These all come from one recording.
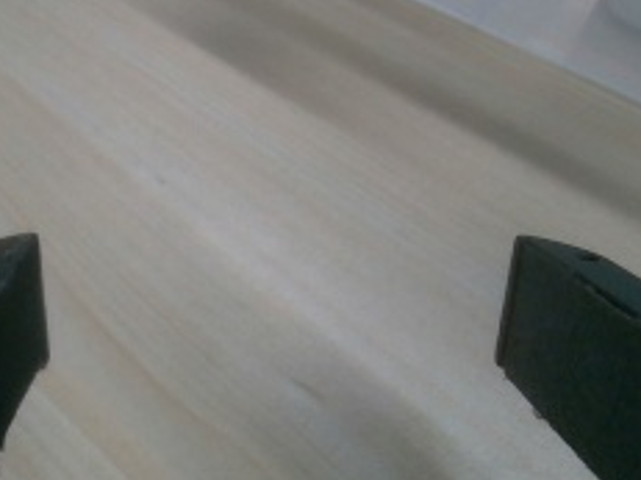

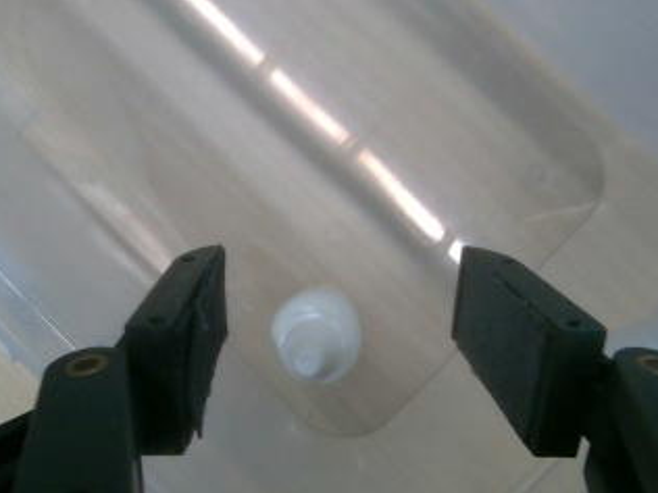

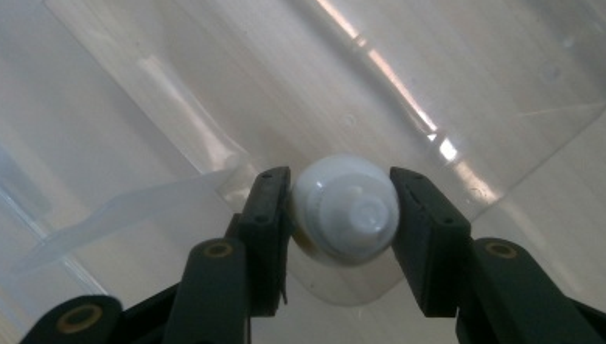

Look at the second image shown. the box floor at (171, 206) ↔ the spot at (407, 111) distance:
0.11 meters
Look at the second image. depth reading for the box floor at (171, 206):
0.20 meters
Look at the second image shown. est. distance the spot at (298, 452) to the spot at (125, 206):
0.14 meters
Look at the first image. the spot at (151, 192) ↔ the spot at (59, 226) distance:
0.03 meters
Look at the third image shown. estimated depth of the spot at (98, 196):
0.17 meters
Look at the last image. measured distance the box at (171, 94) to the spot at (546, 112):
0.17 meters
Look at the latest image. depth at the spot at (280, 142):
0.16 meters
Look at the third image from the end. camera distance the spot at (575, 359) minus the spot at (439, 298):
-0.06 meters
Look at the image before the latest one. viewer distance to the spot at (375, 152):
0.20 meters
